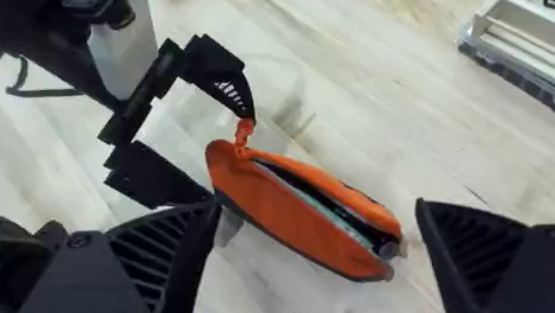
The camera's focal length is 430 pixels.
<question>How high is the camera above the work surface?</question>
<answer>approx. 464 millimeters</answer>
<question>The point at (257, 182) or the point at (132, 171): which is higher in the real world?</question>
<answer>the point at (132, 171)</answer>
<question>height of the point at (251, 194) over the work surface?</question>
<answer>approx. 51 millimeters</answer>
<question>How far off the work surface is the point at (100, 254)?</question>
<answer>approx. 370 millimeters</answer>
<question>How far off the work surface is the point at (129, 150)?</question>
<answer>approx. 161 millimeters</answer>
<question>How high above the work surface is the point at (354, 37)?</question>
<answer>approx. 0 millimeters</answer>
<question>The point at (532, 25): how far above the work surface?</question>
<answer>approx. 63 millimeters</answer>
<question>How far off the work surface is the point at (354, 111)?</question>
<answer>approx. 0 millimeters</answer>
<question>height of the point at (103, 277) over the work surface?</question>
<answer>approx. 375 millimeters</answer>
